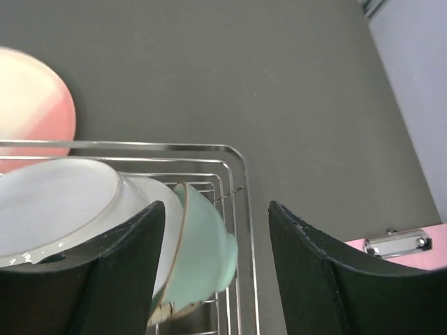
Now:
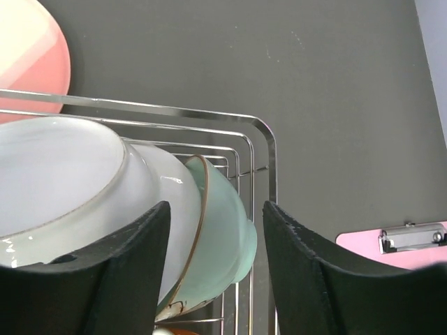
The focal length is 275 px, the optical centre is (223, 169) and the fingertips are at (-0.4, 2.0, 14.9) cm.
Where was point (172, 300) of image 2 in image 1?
[161, 300]
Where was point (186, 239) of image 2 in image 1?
[169, 249]
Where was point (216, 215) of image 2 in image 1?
[197, 229]
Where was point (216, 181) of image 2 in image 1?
[195, 200]
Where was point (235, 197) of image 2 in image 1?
[214, 215]
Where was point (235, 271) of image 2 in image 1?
[219, 277]
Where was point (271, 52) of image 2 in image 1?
[248, 89]
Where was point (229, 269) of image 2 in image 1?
[213, 274]
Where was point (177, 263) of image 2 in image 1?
[163, 267]
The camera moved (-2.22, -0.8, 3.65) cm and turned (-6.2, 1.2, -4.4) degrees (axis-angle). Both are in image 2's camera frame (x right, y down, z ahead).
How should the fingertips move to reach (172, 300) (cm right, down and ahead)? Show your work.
Same point in image 1: (161, 300)
Lens distortion: small
With the camera's turn undone = (161, 300) rotated by (6.2, -1.2, 4.4) degrees = (149, 261)
Shift in y = 261 - 300 = -39 px
Pixels from centre = 261 - 169 = 92 px
Depth = (focal length * move down - pixels from centre * move ahead) / shift = (275 * (-0.8) - 92 * 3.65) / (-39) = (-220 - 335.8) / (-39) = -555.8 / (-39) = 14.3 cm
Right of the camera = (x - centre x) * depth / focal length = (172 - 223) * 14.3 / 275 = -2.7 cm
Down from the camera = (y - centre y) * depth / focal length = (300 - 169) * 14.3 / 275 = 6.8 cm
From the fingertips = (right, down, depth) - fingertips = (-2.7, 6.8, 14.3) - (-0.4, 2.0, 14.9) = (-2.3, 4.8, -0.6) cm
Between the fingers? no
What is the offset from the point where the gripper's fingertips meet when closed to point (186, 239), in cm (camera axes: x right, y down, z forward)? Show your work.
Same point in image 1: (169, 249)
Lens distortion: small
With the camera's turn undone = (169, 249) rotated by (6.2, -1.2, 4.4) degrees = (160, 213)
Shift in x = 160 - 186 = -26 px
Pixels from centre = 160 - 223 = -63 px
Depth = (focal length * move right - pixels from centre * move ahead) / shift = (275 * (-2.22) - (-63) * 3.65) / (-26) = (-610.5 - (-229.95)) / (-26) = -380.55 / (-26) = 14.6 cm
Right of the camera = (x - centre x) * depth / focal length = (186 - 223) * 14.6 / 275 = -2.0 cm
Down from the camera = (y - centre y) * depth / focal length = (239 - 169) * 14.6 / 275 = 3.7 cm
From the fingertips = (right, down, depth) - fingertips = (-2.0, 3.7, 14.6) - (-0.4, 2.0, 14.9) = (-1.6, 1.7, -0.3) cm
Between the fingers? yes
